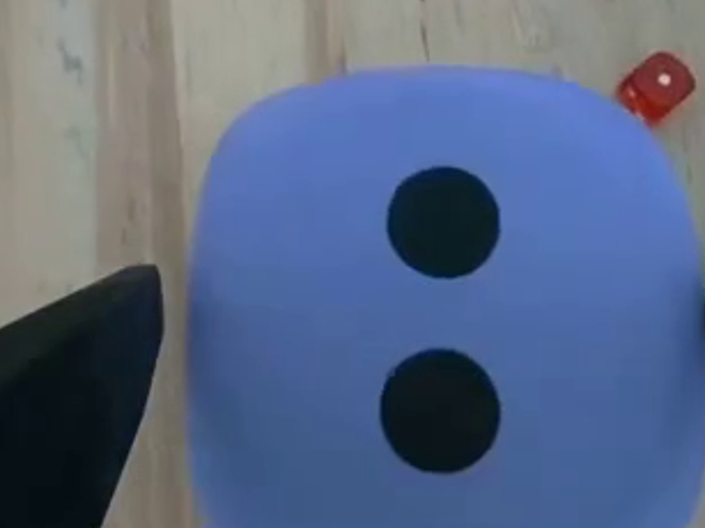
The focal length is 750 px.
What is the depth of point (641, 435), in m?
0.097
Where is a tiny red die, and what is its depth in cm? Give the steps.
Position in the image: (657, 86)
Edges: (636, 67), (677, 107)
Size in the image = sqrt((677 - 636)^2 + (107 - 67)^2) = 57 px
Real size ≈ 1.4 cm
Depth = focal length * real size / size in the image = 750 * 1.4 / 57 = 18.4 cm
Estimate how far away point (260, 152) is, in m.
0.106
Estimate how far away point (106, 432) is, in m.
0.089
